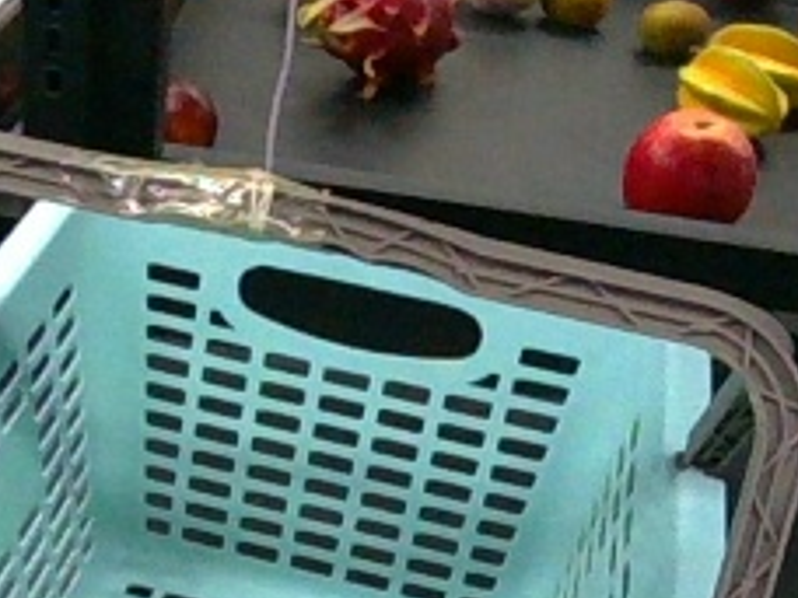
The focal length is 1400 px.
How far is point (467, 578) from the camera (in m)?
0.66
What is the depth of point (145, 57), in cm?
83.6
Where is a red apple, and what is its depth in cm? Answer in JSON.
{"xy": [691, 166], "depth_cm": 102.1}
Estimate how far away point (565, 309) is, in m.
0.36
